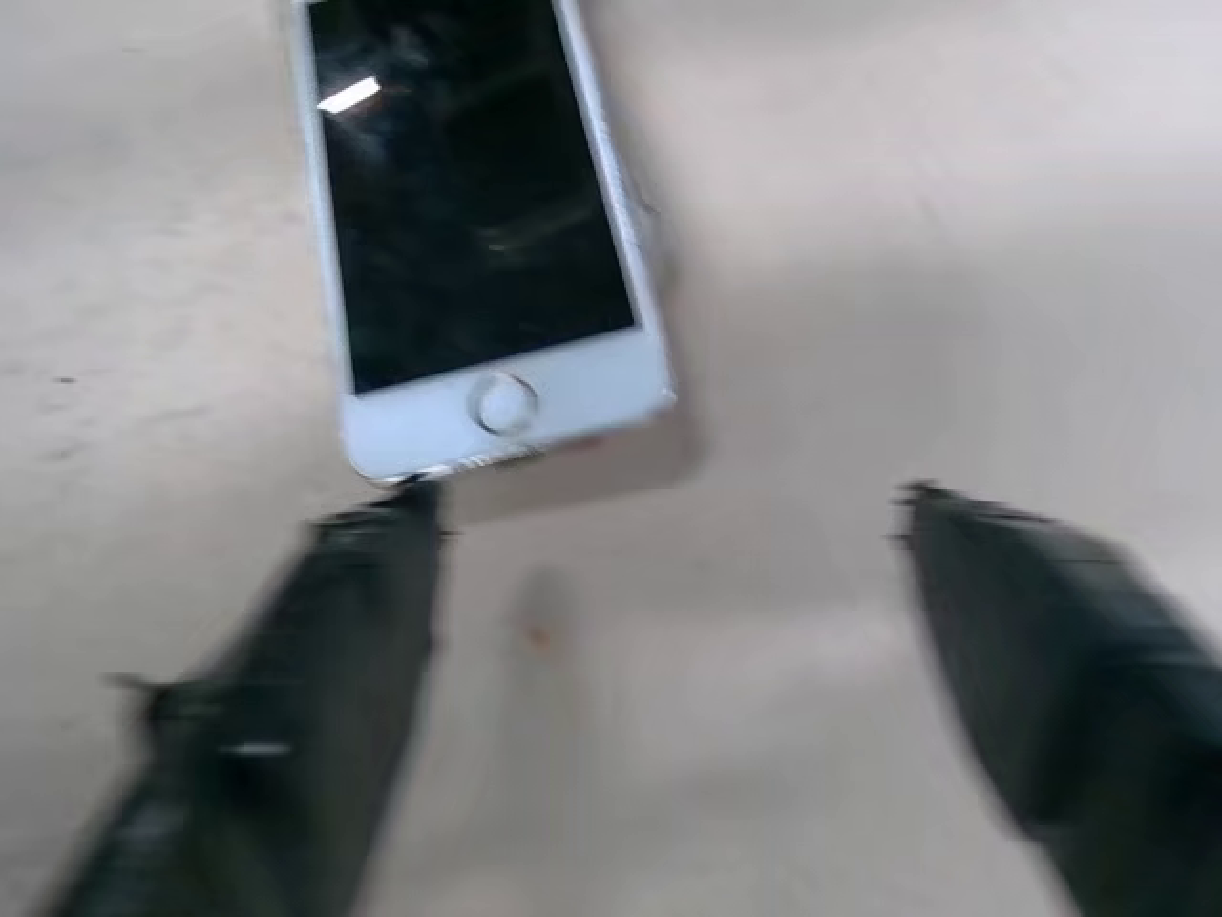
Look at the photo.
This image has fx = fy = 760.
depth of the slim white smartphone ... 129 mm
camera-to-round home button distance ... 125 mm
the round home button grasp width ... 11 mm
